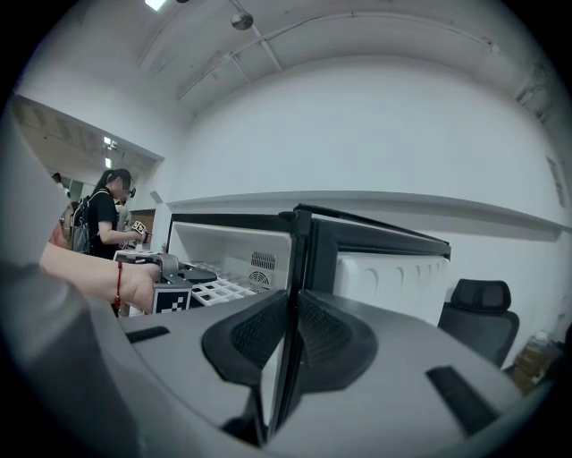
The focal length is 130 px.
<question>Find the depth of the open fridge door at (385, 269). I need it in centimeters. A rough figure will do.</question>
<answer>14 centimeters, roughly.</answer>
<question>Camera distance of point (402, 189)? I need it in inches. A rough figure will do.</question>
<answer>Maybe 22 inches.</answer>
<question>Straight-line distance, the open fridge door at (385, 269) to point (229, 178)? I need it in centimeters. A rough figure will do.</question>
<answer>Approximately 115 centimeters.</answer>
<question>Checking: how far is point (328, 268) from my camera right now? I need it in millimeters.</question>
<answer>106 millimeters or so.</answer>
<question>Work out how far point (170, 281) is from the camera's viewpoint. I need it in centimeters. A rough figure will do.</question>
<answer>Roughly 15 centimeters.</answer>
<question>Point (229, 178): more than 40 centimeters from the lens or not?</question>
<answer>Yes</answer>
